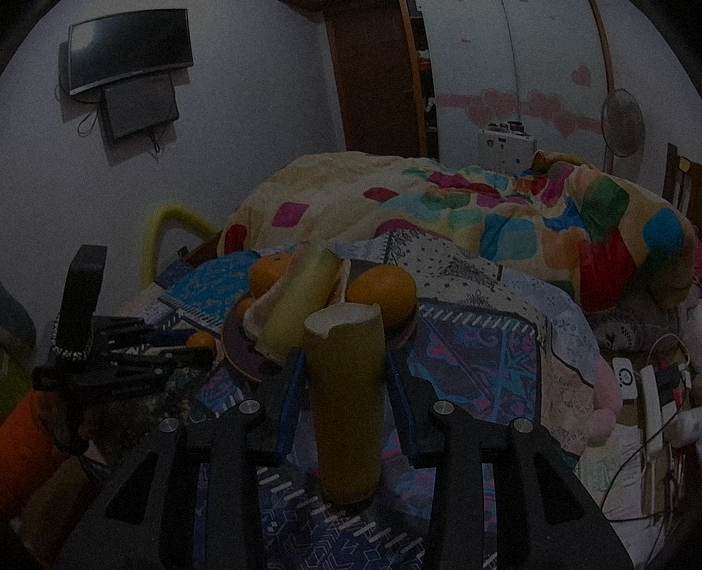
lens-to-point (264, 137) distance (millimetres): 1661
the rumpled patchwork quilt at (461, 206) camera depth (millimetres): 561
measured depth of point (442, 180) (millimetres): 821
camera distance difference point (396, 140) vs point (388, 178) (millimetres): 1546
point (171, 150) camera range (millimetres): 1060
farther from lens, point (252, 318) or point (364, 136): point (364, 136)
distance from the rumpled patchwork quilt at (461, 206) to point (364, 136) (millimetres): 2291
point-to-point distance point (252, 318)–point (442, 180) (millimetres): 825
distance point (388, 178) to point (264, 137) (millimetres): 1384
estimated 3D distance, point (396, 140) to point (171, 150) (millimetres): 1995
